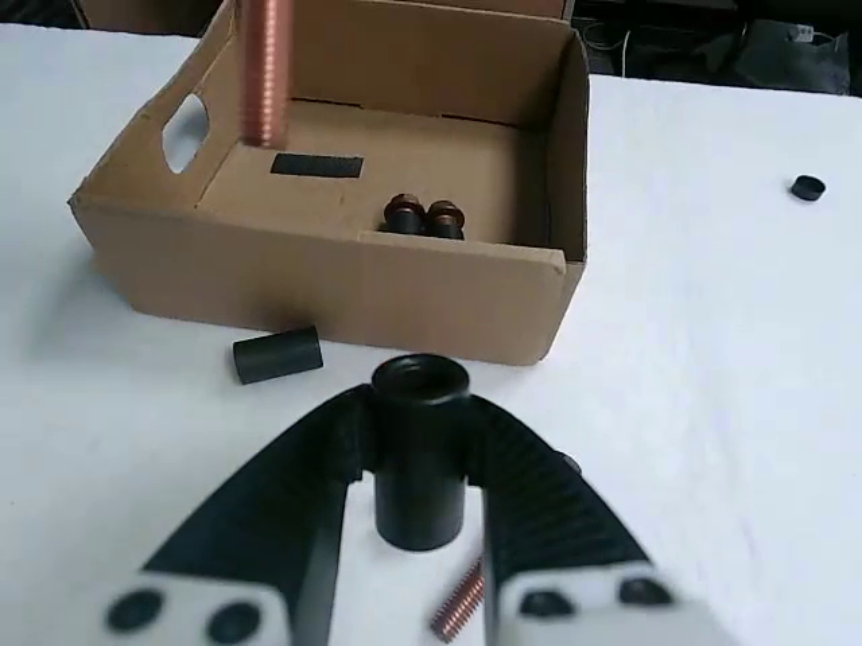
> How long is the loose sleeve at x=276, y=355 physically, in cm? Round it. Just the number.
3
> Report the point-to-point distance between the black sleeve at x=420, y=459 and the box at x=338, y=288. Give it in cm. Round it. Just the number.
13
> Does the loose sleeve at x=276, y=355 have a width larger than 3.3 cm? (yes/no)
No.
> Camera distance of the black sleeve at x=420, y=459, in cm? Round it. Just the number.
12
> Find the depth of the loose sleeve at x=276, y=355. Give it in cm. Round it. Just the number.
24
